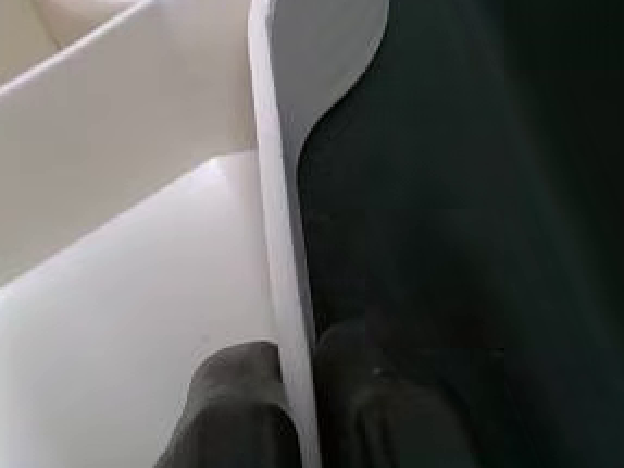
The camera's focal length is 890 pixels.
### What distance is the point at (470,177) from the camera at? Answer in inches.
5.3

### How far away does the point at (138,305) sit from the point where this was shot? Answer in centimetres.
12.9

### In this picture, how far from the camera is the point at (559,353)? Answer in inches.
4.6

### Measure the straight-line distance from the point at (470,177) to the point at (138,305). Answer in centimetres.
5.3

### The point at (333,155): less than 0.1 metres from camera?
no

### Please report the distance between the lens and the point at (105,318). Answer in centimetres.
13.5

